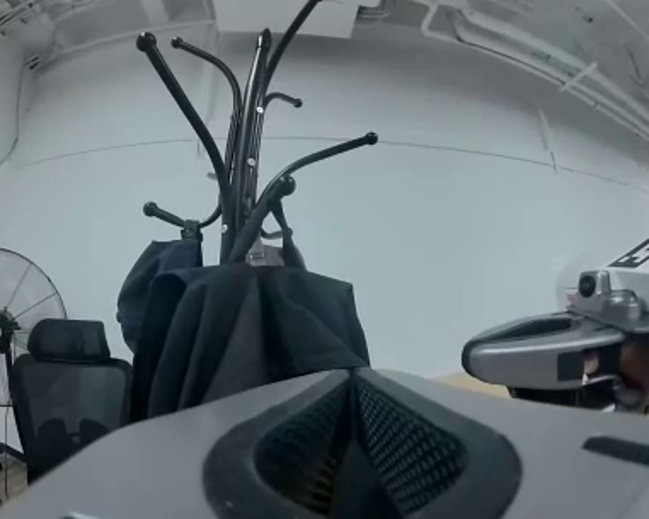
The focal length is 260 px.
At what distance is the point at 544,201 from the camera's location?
1.520 meters

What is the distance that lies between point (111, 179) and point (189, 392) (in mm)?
1684

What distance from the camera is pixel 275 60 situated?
34.5 cm

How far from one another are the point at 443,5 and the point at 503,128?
989 millimetres

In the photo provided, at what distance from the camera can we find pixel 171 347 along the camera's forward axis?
17.7 centimetres

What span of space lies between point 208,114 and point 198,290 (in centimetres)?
157.6

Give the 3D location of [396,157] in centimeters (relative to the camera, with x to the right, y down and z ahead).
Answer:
(42.2, -60.7, 141.1)

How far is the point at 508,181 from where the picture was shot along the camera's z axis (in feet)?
4.909

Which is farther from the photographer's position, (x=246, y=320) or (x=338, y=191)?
(x=338, y=191)

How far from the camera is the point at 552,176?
1555 mm

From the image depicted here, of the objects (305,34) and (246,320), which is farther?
(305,34)

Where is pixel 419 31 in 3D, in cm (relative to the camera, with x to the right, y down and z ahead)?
(73.8, -182.1, 151.1)

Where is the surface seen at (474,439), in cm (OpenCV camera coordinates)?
(3.5, 4.5, 5.0)

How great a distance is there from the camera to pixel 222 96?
54.10 inches

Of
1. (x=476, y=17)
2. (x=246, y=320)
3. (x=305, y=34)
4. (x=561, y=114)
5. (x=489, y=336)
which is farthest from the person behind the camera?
(x=561, y=114)

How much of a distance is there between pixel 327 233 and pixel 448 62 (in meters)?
1.693

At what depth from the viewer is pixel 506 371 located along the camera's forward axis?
13.3cm

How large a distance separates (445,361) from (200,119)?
154.7 centimetres

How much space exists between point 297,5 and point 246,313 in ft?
5.745

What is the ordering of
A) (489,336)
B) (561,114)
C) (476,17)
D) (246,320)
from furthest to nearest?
1. (561,114)
2. (476,17)
3. (246,320)
4. (489,336)

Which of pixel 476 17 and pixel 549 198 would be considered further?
pixel 549 198

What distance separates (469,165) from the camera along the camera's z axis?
146.9 centimetres

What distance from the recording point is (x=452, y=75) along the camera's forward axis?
1.517 meters
